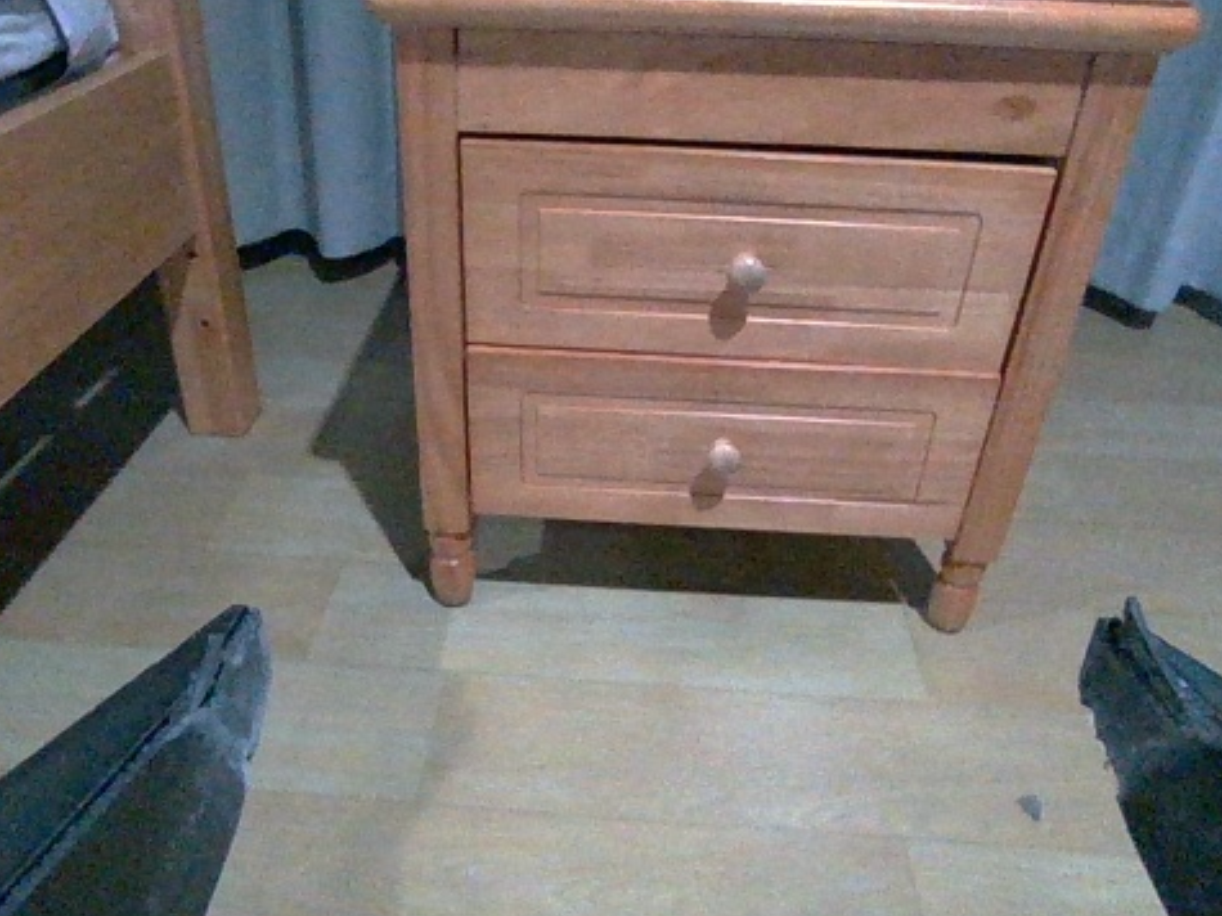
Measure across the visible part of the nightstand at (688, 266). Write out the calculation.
True size ≈ 42.8 cm
Edge pixels: (409, 252), (1085, 287)
Size in pixels = sqrt((1085 - 409)^2 + (287 - 252)^2) = 677 px
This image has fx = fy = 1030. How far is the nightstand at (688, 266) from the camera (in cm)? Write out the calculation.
Depth = focal length * true size / size in pixels = 1030 * 42.8 / 677 = 65.1 cm
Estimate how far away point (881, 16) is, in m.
0.558
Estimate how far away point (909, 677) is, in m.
0.781
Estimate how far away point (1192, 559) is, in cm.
91.1
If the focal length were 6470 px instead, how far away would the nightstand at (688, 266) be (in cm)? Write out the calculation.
Depth = focal length * true size / size in pixels = 6470 * 42.8 / 677 = 409.0 cm
